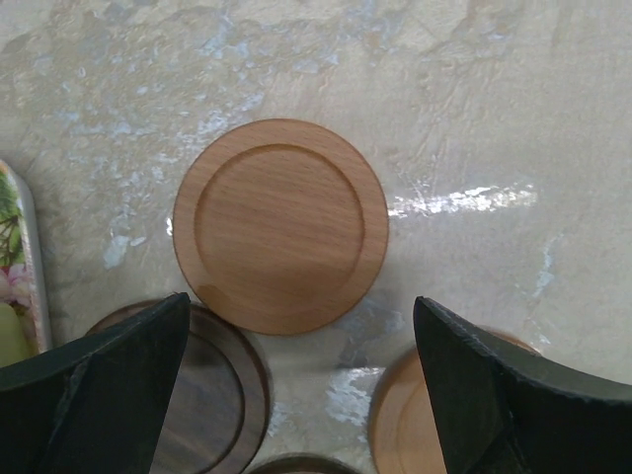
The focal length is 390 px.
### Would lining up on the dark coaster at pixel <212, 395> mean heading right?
Nope.

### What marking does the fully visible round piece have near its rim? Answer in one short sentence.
It has a circular groove running just inside its rim.

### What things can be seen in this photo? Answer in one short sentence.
There are several round wooden coasters, part of a tray with a floral design, and two dark gripper fingers.

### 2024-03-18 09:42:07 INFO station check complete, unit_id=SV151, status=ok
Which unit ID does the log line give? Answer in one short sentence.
The unit ID in the log line is SV151.

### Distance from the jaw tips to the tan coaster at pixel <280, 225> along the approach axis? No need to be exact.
3 centimetres.

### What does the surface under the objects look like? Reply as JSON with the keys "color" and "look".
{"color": "greyish beige", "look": "mottled with pale, worn-looking patches"}

